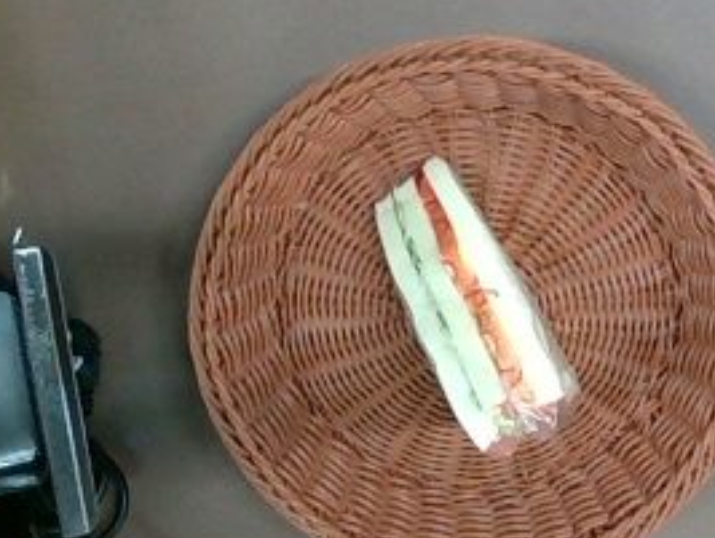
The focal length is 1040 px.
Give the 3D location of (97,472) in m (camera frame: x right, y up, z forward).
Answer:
(-0.148, -0.118, 0.623)

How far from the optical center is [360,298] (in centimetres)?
57.6

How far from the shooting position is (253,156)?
0.52 m

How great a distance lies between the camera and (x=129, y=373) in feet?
2.03

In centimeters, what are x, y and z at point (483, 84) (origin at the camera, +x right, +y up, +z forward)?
(6.3, 9.1, 51.2)

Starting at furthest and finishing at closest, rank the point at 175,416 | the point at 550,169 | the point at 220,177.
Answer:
1. the point at 175,416
2. the point at 220,177
3. the point at 550,169

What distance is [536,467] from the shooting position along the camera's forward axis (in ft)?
1.92

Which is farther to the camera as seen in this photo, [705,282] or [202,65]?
[202,65]

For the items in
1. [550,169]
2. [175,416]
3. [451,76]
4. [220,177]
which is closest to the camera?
[451,76]

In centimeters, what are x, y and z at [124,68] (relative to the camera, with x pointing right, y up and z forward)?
(-12.2, 10.7, 57.6)

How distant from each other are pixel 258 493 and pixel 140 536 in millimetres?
79

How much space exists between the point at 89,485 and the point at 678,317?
1.071ft

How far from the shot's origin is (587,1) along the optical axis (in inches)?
20.92

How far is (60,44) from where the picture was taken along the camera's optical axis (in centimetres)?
57.7

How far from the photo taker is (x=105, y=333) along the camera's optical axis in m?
0.61

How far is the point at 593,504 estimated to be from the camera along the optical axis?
1.845ft

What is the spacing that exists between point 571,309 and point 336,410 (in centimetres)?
14.6

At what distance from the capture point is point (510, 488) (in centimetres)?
58.8

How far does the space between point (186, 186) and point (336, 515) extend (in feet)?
0.65

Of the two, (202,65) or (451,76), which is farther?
(202,65)

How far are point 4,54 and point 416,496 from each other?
0.33 meters

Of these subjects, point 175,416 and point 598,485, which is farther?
point 175,416

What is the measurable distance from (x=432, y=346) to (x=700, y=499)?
0.22 metres
